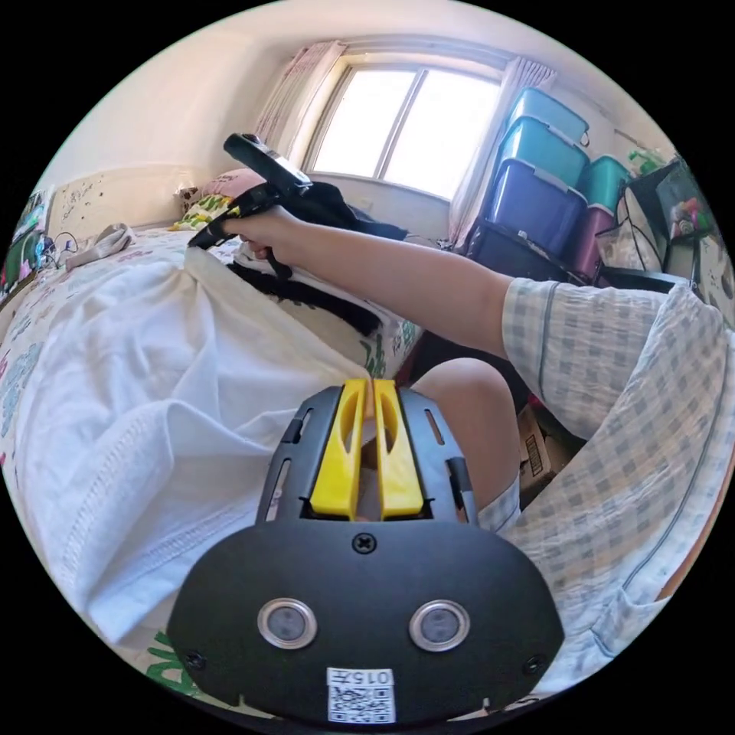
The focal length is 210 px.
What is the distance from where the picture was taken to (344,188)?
1.46 meters

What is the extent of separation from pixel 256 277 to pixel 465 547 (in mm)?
459

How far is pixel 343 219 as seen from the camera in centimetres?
31.9

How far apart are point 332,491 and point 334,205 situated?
0.42 meters

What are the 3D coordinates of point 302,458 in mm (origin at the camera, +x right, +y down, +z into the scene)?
(-26, 32, 74)

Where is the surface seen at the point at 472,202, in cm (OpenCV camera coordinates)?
(67.3, -113.8, 105.5)

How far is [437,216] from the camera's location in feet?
4.39

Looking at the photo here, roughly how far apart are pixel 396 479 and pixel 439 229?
179.7 cm

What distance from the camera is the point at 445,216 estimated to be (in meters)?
1.31

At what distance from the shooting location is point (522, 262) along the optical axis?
755 millimetres

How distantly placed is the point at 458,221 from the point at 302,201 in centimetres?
133.3

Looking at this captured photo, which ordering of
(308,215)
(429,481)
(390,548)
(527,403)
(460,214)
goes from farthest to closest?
(460,214) > (527,403) > (308,215) > (429,481) > (390,548)

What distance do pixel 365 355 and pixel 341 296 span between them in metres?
0.10

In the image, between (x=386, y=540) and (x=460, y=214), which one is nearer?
(x=386, y=540)

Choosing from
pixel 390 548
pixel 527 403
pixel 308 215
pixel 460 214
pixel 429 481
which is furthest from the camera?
pixel 460 214

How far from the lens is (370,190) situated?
1413 millimetres

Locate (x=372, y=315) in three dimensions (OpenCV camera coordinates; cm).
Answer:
(0.1, -9.8, 34.9)

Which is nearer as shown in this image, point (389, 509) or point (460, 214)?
point (389, 509)

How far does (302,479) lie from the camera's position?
6.7 centimetres

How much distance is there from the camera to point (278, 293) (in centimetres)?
34.8

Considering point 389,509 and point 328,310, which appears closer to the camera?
point 389,509

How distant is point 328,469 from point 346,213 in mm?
404

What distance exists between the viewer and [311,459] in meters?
0.07
